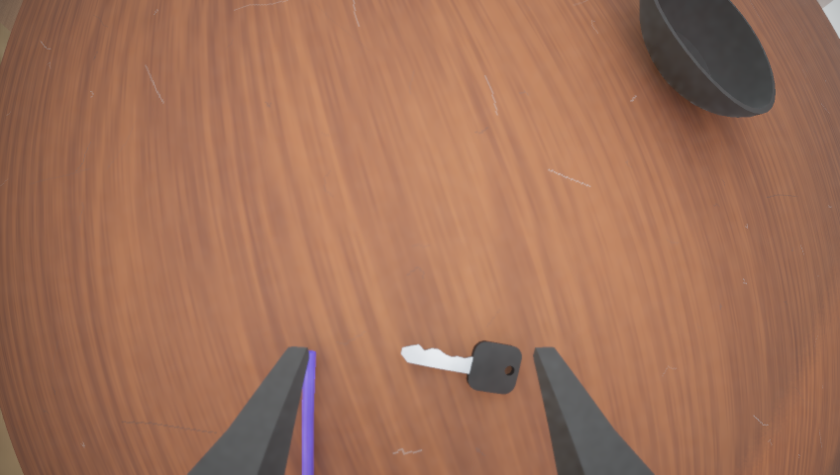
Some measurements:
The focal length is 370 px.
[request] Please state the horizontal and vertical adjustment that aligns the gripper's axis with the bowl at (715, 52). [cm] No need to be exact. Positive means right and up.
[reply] [19, 11]
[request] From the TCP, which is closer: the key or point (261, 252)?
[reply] key
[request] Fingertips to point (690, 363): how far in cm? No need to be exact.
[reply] 14
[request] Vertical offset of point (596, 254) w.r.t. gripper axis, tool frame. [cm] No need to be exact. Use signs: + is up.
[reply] 1
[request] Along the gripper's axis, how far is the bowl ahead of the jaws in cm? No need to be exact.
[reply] 12
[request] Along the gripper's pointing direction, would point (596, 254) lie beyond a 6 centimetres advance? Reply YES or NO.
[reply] NO.
